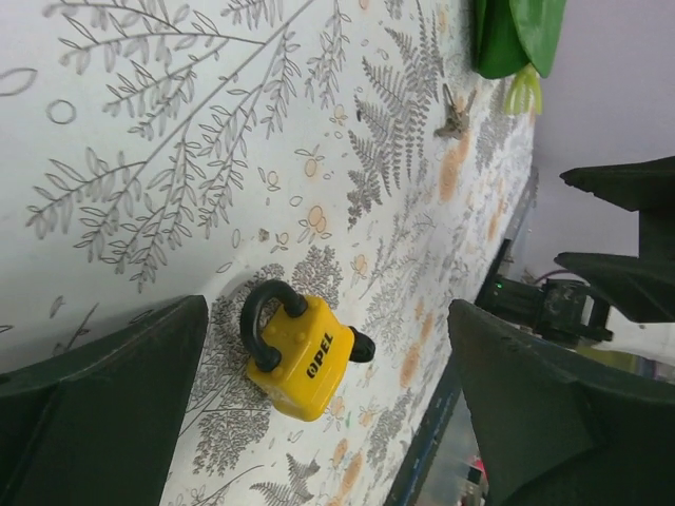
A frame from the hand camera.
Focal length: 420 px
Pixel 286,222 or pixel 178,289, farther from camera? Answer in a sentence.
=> Pixel 286,222 lies farther out.
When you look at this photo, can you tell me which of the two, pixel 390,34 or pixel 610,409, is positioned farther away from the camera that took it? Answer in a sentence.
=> I think pixel 390,34.
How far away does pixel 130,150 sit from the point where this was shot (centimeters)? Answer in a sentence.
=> Pixel 130,150 sits about 11.9 centimetres away.
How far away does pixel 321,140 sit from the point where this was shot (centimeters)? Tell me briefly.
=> Around 19.5 centimetres.
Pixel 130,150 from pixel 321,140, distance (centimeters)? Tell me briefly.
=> Estimated: 9.6 centimetres.
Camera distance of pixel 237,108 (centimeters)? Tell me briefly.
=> About 14.9 centimetres from the camera.
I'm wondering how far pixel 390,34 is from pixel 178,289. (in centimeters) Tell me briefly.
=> Looks like 18.1 centimetres.
